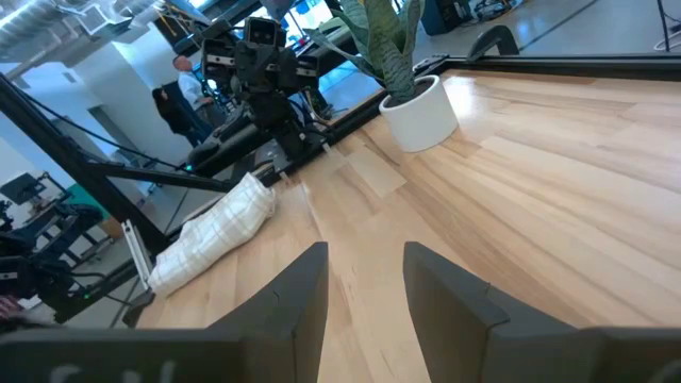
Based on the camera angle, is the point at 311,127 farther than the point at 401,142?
Yes

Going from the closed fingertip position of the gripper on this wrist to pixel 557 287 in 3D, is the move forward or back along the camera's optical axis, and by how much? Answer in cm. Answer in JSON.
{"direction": "forward", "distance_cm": 13.0}

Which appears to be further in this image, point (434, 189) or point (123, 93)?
point (123, 93)

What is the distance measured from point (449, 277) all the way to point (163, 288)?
587 millimetres

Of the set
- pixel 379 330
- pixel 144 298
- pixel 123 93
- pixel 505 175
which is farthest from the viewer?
pixel 123 93

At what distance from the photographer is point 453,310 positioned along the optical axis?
2.81 inches

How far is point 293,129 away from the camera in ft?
2.371

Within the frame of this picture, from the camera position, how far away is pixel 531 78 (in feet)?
1.650

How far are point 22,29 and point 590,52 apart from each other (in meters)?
5.901

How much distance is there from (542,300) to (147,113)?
5698 mm

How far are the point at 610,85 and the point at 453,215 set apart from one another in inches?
9.53

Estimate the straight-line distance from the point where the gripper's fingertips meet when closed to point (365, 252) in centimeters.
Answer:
28.0

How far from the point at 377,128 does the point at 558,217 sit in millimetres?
435

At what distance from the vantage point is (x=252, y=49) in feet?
1.636

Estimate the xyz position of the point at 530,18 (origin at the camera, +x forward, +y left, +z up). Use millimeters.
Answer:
(3776, -2149, 1935)

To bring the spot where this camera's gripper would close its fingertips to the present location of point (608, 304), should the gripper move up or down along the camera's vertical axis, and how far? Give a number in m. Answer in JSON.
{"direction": "down", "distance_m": 0.052}

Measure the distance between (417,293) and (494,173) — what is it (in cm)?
32.4

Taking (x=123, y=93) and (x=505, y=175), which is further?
(x=123, y=93)

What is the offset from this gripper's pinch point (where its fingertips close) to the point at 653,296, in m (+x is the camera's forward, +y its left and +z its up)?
(0.097, -0.181, -0.044)

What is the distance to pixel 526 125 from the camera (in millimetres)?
416

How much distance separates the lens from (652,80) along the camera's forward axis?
35.7cm

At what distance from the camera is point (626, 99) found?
14.04 inches

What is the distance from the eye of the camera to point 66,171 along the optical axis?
63.4 cm

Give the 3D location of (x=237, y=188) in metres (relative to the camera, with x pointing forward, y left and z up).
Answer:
(0.641, 0.185, 0.008)

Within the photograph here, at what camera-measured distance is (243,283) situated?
470 mm

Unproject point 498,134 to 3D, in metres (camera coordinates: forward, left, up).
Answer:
(0.431, -0.204, 0.073)

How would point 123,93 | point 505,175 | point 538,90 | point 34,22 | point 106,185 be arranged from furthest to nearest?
point 123,93
point 34,22
point 106,185
point 538,90
point 505,175
